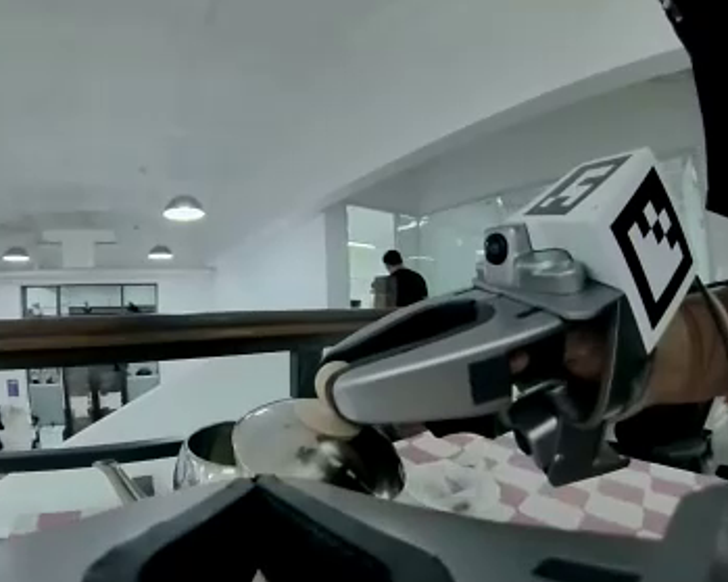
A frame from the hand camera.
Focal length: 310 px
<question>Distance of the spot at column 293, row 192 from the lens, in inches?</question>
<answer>142.2 inches</answer>
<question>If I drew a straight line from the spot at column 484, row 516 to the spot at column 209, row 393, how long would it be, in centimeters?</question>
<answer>186.6 centimeters</answer>
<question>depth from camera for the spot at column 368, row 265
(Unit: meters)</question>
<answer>4.559 meters</answer>
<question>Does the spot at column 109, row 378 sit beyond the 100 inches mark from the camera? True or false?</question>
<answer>true</answer>
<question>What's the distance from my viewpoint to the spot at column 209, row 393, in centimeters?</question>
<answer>181.6 centimeters</answer>
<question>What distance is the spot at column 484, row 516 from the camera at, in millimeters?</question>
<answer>410 millimeters</answer>
